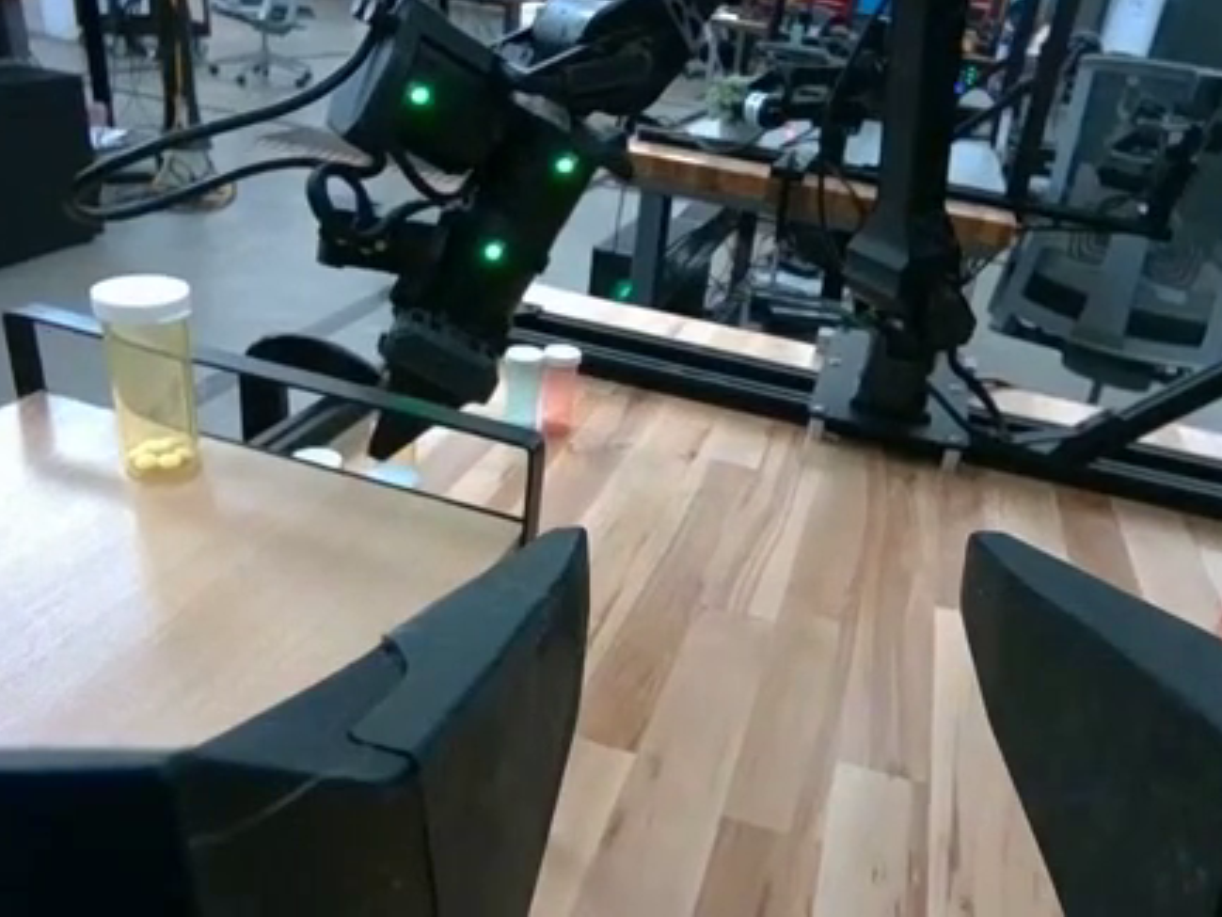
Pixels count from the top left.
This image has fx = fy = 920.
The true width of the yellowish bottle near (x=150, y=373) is 2.5 cm.
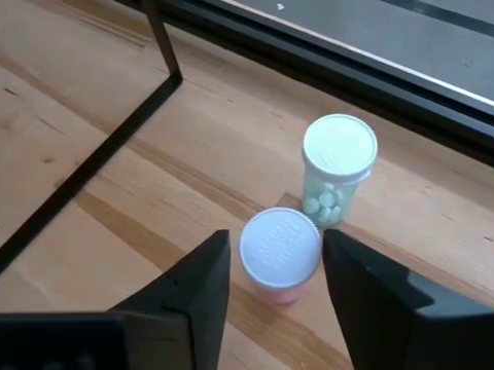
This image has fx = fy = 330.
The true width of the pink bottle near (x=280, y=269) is 2.7 cm.
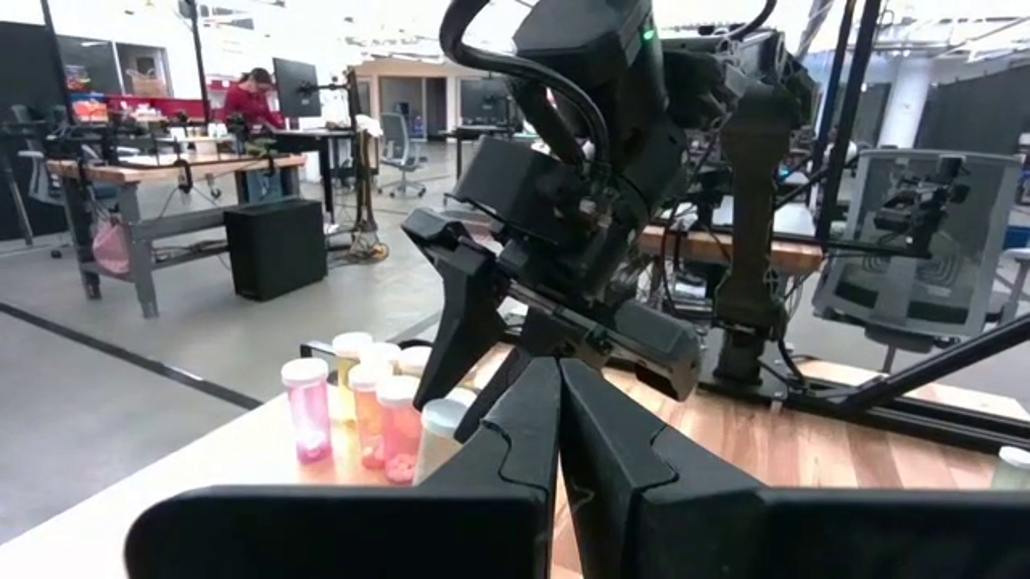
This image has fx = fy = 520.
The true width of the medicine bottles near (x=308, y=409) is 2.3 cm.
